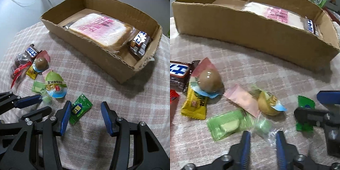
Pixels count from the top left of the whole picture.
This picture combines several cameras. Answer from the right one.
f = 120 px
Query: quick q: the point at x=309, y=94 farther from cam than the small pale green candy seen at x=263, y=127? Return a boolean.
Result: true
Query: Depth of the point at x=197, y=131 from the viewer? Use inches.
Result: 4.4in
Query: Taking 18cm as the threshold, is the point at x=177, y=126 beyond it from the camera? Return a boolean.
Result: false
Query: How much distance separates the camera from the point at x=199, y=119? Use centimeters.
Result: 11.8cm
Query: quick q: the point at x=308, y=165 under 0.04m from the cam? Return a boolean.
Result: false
